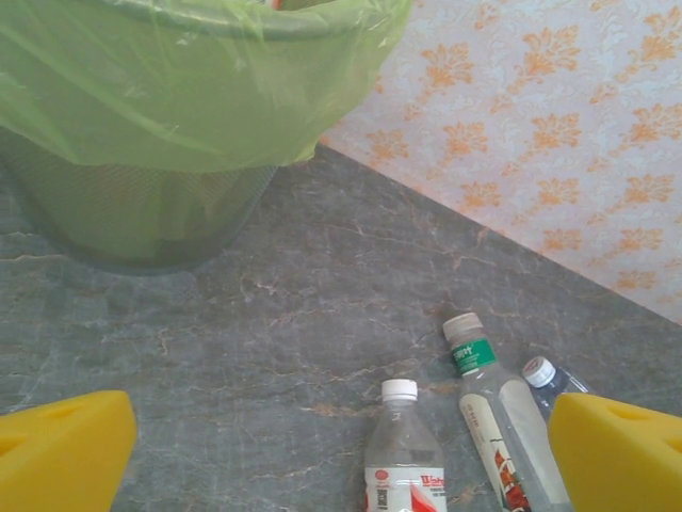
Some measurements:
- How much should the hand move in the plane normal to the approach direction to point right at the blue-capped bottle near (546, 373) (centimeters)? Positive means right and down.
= [22.5, 24.2]
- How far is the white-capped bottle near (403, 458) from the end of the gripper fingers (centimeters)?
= 27.3
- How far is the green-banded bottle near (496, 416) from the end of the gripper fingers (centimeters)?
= 35.4
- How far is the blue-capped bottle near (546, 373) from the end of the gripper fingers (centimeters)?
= 43.9
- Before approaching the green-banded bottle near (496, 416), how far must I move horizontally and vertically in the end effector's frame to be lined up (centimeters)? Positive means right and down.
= [14.6, 23.4]
